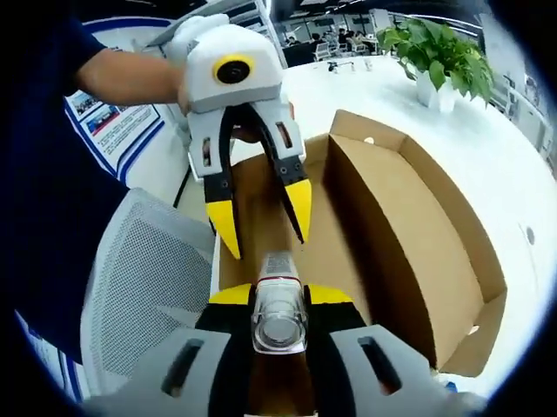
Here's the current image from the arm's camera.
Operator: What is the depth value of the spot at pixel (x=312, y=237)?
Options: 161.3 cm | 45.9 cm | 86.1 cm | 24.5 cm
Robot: 24.5 cm
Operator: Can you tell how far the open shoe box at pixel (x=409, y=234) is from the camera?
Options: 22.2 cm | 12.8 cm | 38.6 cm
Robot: 12.8 cm
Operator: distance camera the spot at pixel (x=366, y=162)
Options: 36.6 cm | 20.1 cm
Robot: 20.1 cm
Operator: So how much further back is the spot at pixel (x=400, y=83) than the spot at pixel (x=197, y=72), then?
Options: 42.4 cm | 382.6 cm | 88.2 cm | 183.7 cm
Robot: 42.4 cm
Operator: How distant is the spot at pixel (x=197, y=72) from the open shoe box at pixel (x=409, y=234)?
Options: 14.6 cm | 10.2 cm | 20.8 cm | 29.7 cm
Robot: 20.8 cm
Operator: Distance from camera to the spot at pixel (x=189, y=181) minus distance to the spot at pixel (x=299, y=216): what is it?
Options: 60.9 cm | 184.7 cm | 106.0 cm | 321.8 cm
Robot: 184.7 cm
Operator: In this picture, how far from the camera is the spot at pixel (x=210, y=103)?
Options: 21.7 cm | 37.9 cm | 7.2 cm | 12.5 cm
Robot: 12.5 cm
